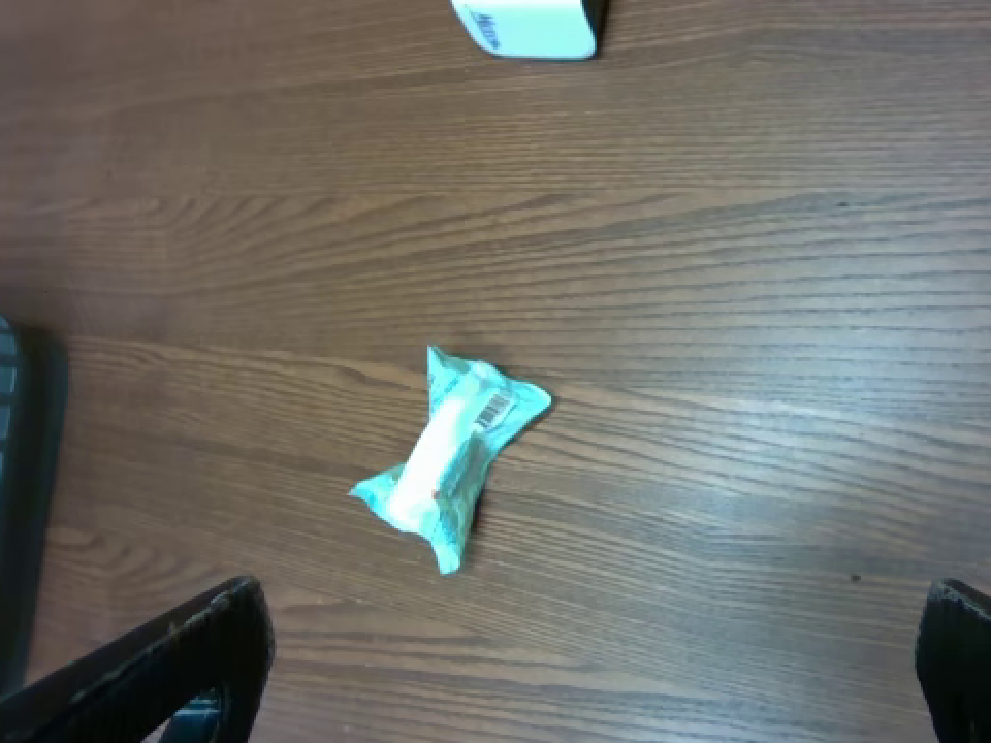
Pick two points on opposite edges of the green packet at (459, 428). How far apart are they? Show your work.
Physical span ≈ 11.0 cm
Opposite edges: (402, 531), (494, 367)
Span in pixels = √((494 - 402)² + (531 - 367)²) = 188 px
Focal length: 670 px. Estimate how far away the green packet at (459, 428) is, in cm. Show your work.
Depth = focal length · physical span / span in pixels = 670 · 11.0 / 188 = 39.2 cm
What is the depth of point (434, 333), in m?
0.452
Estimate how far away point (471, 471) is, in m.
0.407
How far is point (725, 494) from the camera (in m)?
0.375
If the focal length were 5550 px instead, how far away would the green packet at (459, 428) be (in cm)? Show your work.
Depth = focal length · physical span / span in pixels = 5550 · 11.0 / 188 = 324.7 cm
